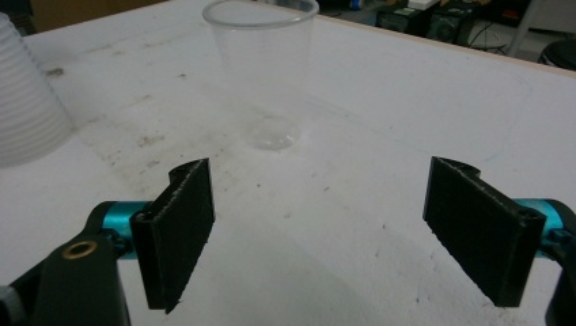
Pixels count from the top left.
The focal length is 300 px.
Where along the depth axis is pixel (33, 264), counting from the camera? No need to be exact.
about 6 in

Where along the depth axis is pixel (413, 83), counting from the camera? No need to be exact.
about 11 in

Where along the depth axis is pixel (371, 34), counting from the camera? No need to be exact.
about 15 in

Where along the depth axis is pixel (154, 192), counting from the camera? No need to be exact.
about 8 in

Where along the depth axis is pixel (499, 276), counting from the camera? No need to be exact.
about 3 in

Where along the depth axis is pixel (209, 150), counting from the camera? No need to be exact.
about 9 in

